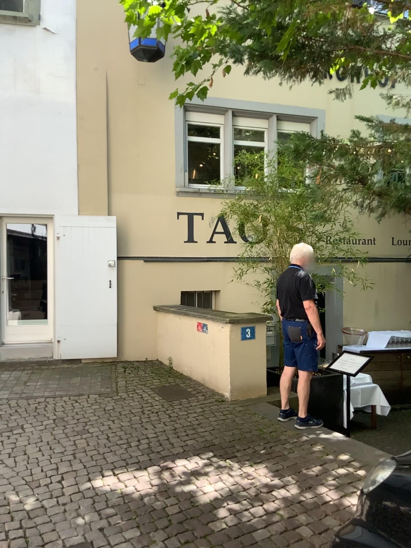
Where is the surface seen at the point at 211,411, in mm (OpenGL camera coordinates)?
(58, -1444, -4734)

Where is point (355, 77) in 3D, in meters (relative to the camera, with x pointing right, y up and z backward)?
(1.33, 1.75, -4.07)

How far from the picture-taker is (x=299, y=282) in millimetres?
4258

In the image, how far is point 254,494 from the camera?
3074mm

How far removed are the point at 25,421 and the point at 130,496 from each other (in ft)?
6.04

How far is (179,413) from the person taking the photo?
467cm

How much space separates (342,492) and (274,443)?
2.91 ft

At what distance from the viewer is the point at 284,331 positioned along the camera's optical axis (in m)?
4.35

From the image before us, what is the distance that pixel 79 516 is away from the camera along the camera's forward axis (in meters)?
2.88

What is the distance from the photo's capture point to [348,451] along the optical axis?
3666 mm

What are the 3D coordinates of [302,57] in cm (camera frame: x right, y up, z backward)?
(85, 191, -404)

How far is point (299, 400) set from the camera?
432cm

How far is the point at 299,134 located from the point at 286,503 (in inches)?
96.4

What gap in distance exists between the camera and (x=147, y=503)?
9.90 ft

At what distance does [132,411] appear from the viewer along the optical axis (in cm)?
473
